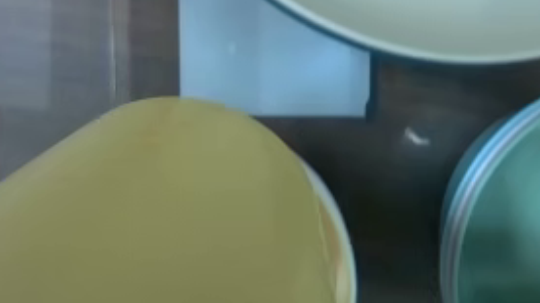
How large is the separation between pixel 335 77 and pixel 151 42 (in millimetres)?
70

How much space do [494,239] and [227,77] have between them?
121 mm

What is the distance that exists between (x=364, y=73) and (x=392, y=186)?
47mm

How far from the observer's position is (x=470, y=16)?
0.20m

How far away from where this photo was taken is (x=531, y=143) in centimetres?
23.1

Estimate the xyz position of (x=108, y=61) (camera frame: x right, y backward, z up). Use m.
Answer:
(-0.059, -0.247, 0.033)

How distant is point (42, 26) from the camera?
0.24 metres

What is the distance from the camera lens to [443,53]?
17.6cm

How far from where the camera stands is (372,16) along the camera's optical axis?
19.4cm

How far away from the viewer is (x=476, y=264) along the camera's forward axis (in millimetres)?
240

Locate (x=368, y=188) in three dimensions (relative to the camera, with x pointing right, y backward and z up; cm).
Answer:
(4.0, -25.2, -1.5)

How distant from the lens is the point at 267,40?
24.4cm

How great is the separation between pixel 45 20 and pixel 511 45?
16.6cm

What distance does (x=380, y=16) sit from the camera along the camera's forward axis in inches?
7.69

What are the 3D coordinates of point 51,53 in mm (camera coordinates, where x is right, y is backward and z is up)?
(-79, -247, 36)

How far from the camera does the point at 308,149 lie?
249 mm
